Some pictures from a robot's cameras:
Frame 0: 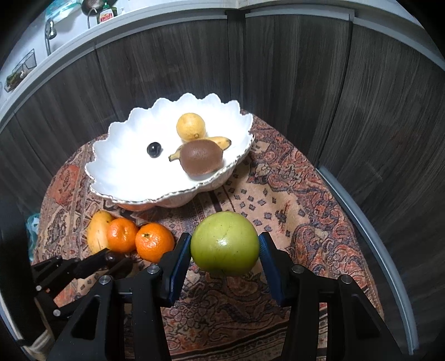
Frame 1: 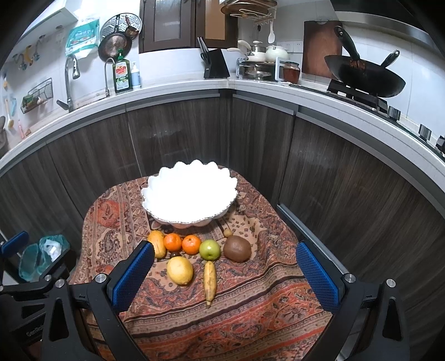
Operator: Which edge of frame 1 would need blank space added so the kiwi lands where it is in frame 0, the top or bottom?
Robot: Bottom.
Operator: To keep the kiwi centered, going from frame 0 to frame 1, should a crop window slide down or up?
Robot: Down.
